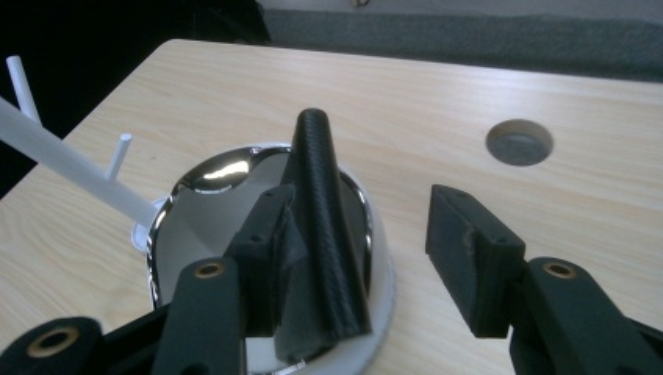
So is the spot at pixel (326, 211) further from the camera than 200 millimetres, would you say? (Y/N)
N.

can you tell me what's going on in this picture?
a black two-fingered gripper is over a light wood table, with a dark object by its left finger above a shiny bowl and a white branched stand off to the left.

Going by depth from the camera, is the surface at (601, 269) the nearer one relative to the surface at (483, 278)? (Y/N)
N.

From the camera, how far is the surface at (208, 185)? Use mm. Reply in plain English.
From the viewpoint of this photo, the surface at (208, 185) is 180 millimetres away.

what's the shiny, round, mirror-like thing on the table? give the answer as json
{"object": "metal bowl"}

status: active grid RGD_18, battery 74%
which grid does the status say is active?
RGD_18

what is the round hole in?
the wooden tabletop

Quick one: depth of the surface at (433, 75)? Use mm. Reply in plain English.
The surface at (433, 75) lies at roughly 350 millimetres from the camera.

